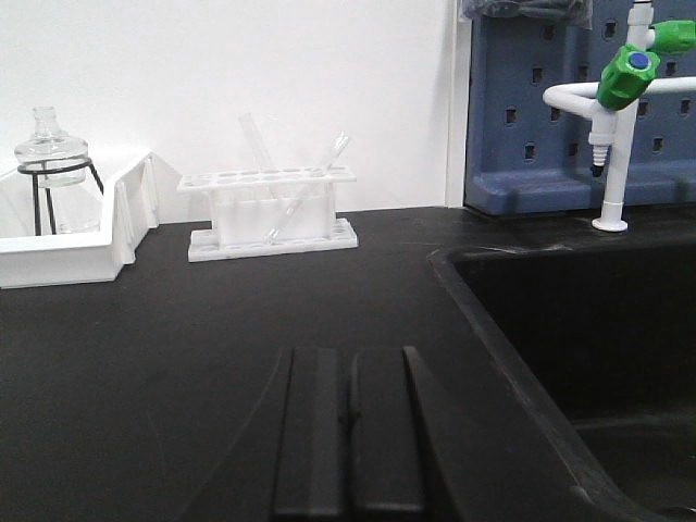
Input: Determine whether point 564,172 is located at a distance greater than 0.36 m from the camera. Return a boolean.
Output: True
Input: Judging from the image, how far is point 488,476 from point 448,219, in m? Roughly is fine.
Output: About 0.74 m
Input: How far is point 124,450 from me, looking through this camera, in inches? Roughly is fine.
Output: About 14 in
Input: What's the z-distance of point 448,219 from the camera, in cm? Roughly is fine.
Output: About 80 cm
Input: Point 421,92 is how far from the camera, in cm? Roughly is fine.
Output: About 81 cm
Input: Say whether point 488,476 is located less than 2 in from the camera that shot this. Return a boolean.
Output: False
